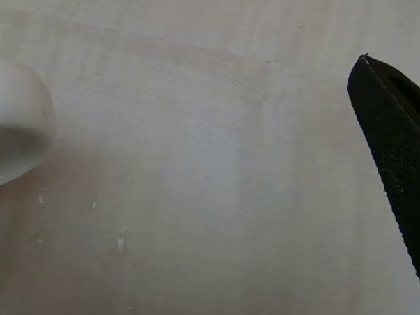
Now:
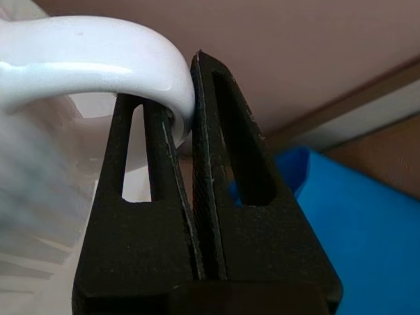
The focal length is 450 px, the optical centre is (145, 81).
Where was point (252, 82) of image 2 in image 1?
out of view
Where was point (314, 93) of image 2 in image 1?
out of view
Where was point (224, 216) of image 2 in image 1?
on the gripper
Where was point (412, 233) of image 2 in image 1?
out of view
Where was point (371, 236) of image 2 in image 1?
out of view
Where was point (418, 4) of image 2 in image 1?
out of view
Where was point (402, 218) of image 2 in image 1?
out of view
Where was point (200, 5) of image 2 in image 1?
out of view
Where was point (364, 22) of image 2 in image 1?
out of view
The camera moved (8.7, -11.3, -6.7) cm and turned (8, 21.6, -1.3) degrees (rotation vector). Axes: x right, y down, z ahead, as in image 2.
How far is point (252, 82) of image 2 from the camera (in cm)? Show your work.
Same point in image 1: out of view, so can't triangulate
Estimated depth: about 50.4 cm
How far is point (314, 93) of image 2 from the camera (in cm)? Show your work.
Same point in image 1: out of view, so can't triangulate
Estimated depth: about 50.8 cm
